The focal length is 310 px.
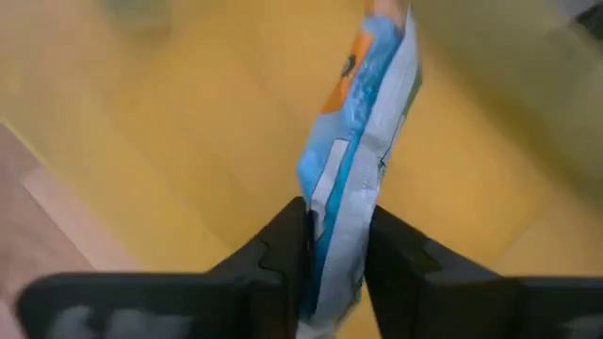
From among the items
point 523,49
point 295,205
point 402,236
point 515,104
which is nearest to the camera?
point 402,236

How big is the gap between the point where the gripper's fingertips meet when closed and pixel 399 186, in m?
0.08

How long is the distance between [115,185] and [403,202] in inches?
6.62

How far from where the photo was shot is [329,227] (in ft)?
0.26

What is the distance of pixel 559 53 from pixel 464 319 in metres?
0.15

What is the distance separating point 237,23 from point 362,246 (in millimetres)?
158

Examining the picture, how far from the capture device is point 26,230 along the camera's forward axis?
17.1 centimetres

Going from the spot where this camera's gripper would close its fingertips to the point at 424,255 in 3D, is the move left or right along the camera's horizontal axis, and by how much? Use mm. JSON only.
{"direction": "right", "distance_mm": 17}

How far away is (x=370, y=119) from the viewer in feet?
0.26

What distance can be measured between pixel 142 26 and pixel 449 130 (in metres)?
0.20

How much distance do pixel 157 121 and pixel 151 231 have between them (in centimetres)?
6.4

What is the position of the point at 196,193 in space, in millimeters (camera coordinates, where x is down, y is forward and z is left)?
(15, 173, 59)

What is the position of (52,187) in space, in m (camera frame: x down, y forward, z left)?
(0.012, 0.173, 0.144)

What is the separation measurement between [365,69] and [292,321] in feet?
0.23

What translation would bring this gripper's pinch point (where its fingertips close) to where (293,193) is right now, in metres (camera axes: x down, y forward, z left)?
(-0.003, 0.065, 0.014)

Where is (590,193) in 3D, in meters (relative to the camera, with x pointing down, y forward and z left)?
(0.015, 0.171, -0.166)

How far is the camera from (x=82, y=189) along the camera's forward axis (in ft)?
0.57

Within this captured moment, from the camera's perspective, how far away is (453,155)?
0.587 feet

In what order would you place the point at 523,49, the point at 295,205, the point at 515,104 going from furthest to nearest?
the point at 515,104 → the point at 523,49 → the point at 295,205

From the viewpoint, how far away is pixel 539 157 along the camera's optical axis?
0.18m

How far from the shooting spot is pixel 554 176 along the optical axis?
17.8 centimetres

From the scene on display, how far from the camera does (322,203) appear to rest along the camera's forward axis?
0.08 metres

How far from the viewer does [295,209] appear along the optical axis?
0.10 metres

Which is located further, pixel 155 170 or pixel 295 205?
pixel 155 170

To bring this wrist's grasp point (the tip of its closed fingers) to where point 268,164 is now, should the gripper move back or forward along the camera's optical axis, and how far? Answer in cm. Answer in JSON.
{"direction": "forward", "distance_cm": 6.6}

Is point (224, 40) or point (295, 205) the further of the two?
point (224, 40)

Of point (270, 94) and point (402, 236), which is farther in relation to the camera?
point (270, 94)
